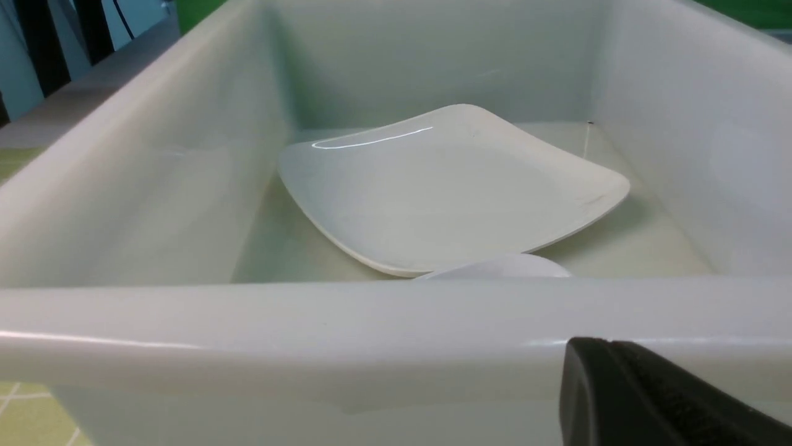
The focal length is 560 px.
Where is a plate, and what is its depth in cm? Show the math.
Location: (438, 191)
Edge pixels: (308, 218), (581, 158)
Apparent size = √((581 - 308)² + (218 - 158)²) = 280 px
Real size ≈ 24.2 cm
Distance from the camera = focal length · real size / apparent size = 560 · 24.2 / 280 = 48.4 cm
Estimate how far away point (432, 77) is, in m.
0.59
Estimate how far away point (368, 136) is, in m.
0.58
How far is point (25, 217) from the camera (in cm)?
20.9
